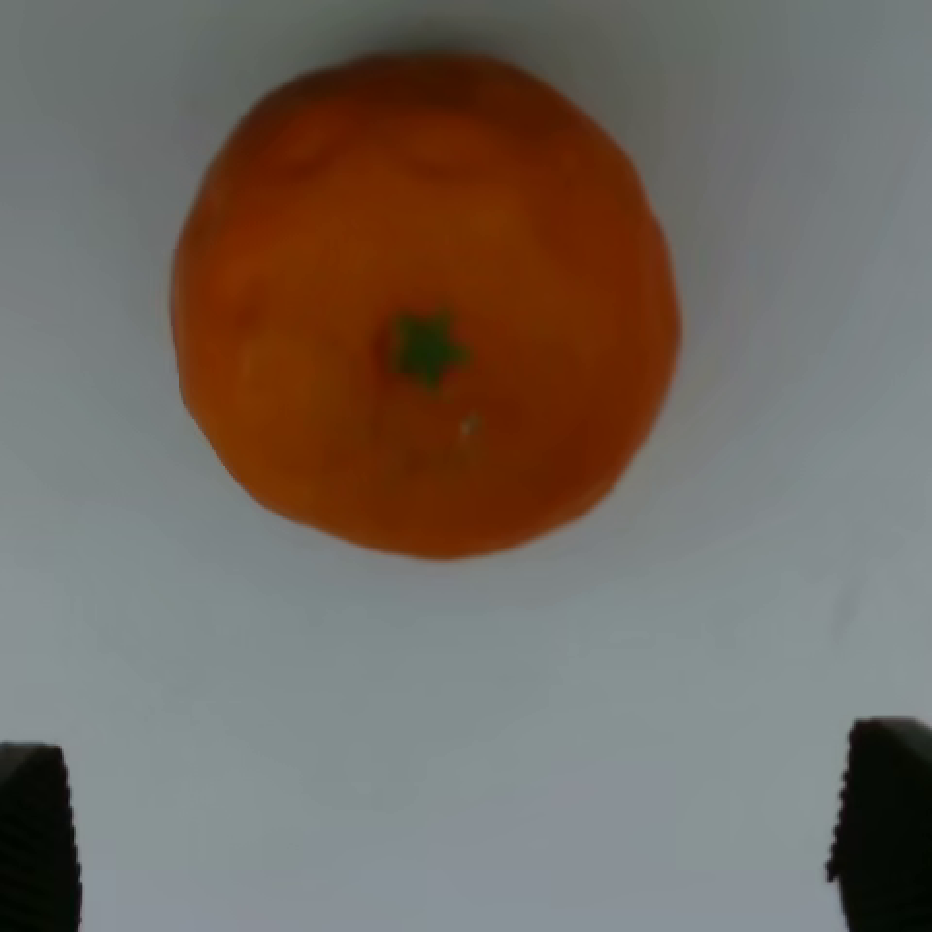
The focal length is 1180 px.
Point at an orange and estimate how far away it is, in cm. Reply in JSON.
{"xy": [422, 307], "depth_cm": 15.3}
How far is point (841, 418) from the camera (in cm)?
22.0
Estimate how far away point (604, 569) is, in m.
0.23
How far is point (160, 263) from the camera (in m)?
0.23
